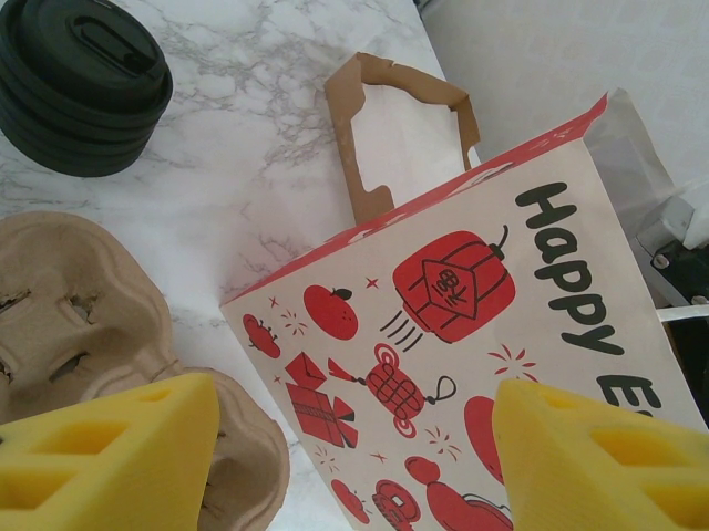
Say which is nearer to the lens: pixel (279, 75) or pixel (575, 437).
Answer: Pixel (575, 437)
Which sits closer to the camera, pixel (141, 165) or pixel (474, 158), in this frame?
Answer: Pixel (141, 165)
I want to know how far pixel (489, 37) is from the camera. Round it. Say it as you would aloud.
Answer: Sixty-seven centimetres
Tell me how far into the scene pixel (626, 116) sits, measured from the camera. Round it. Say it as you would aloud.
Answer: Twenty-two centimetres
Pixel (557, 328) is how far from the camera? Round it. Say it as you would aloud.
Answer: Seventeen centimetres
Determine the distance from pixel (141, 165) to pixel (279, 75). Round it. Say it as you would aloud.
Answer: Eighteen centimetres
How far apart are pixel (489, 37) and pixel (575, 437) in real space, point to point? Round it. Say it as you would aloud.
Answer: Seventy-four centimetres
